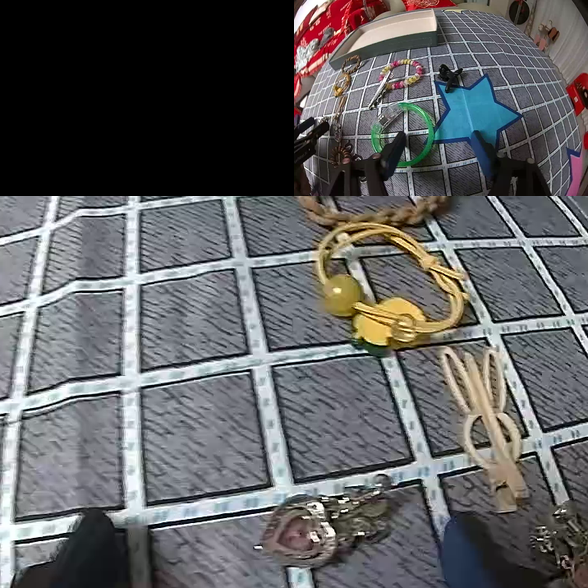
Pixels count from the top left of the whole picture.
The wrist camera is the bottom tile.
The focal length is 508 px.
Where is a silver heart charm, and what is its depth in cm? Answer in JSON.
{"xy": [314, 531], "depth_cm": 12.2}
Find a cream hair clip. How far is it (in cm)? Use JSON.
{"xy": [487, 429], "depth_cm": 13.8}
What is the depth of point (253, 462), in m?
0.13
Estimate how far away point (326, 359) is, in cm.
15.4
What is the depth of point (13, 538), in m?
0.12
